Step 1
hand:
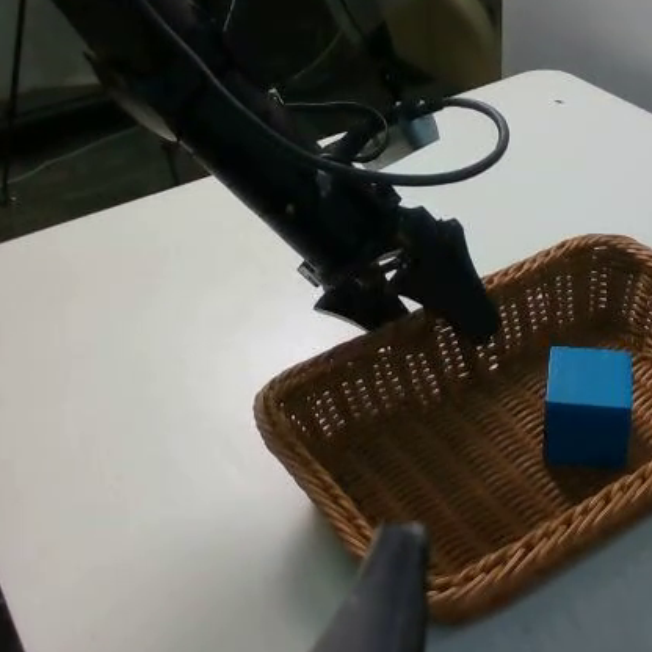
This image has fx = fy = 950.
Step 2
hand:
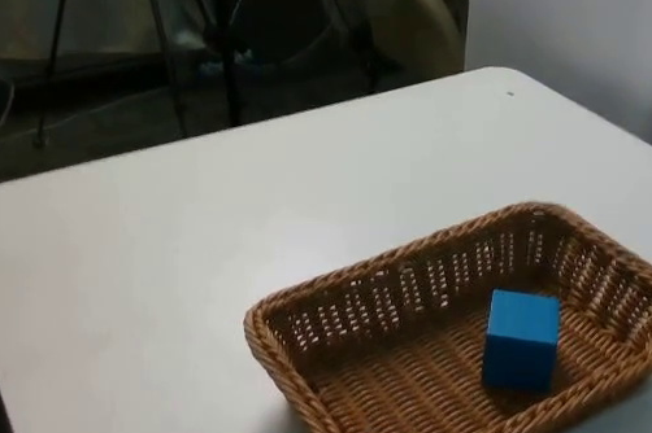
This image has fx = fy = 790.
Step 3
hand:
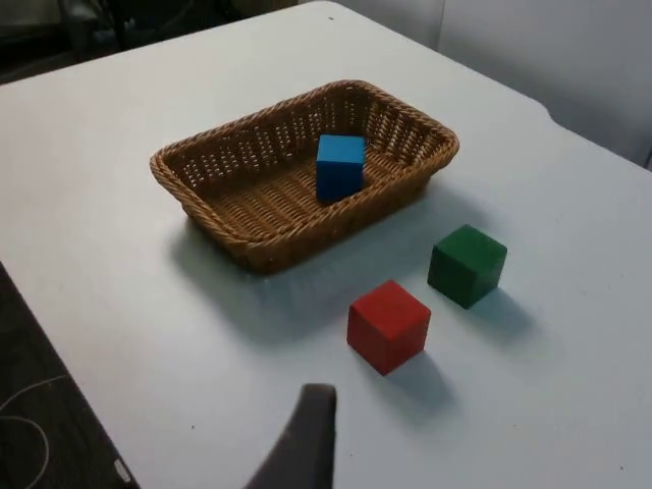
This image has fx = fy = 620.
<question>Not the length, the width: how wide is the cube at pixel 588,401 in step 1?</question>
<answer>5 centimetres</answer>
